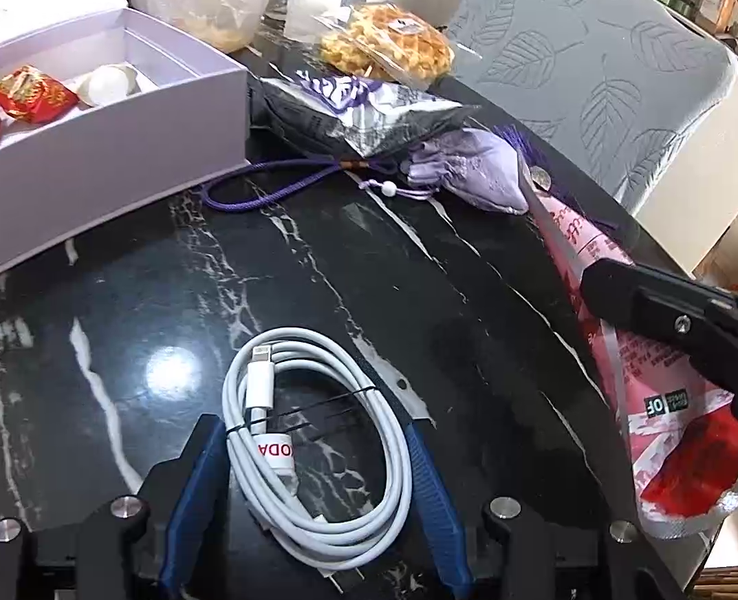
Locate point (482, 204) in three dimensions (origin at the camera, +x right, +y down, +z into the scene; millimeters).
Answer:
(63, -52, 221)

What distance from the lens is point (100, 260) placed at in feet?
0.518

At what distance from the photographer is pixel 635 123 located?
44.2cm

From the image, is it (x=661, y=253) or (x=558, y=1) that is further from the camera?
(x=558, y=1)

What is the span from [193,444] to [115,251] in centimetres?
11.3

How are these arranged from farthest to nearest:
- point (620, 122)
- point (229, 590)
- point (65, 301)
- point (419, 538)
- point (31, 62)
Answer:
1. point (620, 122)
2. point (31, 62)
3. point (65, 301)
4. point (419, 538)
5. point (229, 590)

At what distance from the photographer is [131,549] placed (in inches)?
2.31

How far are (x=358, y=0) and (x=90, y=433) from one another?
0.743 m

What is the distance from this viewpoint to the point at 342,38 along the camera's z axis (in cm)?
30.8

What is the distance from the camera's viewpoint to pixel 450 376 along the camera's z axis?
161mm

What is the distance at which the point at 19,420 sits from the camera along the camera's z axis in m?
0.107

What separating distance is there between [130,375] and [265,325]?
0.178ft

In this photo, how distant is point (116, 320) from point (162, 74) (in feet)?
0.680

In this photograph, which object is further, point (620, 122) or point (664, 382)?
point (620, 122)

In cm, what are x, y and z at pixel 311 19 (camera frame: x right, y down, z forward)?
(-4.7, -28.4, 35.7)

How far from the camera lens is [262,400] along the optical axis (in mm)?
121

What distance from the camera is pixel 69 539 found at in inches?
2.28
